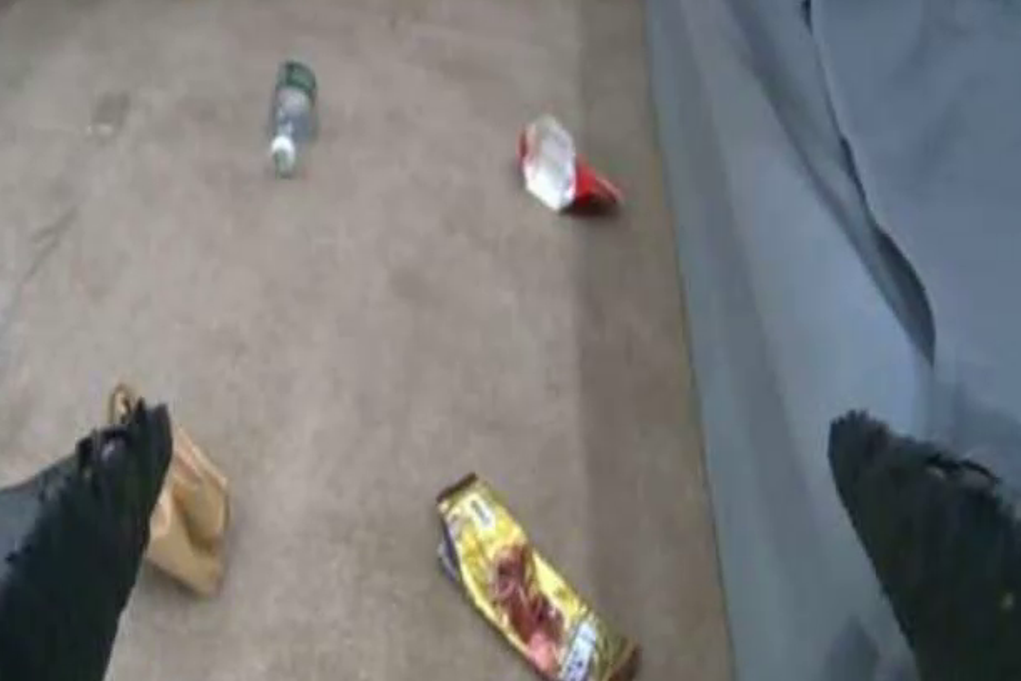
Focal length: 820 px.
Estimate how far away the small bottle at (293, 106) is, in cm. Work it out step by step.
True span ≈ 15.1 cm
Opposite edges: (293, 60), (293, 174)
Span in the image = 174 - 60 = 114 px
Distance = focal length · true span / span in the image = 820 · 15.1 / 114 = 108.6 cm
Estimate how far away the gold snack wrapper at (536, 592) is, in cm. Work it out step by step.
True span ≈ 7.1 cm
Opposite edges: (497, 629), (558, 572)
Span in the image = √((558 - 497)² + (629 - 572)²) = 83 px
Distance = focal length · true span / span in the image = 820 · 7.1 / 83 = 70.1 cm
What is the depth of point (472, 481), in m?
0.771
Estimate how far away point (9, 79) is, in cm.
118.4
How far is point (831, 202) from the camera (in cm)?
56.3
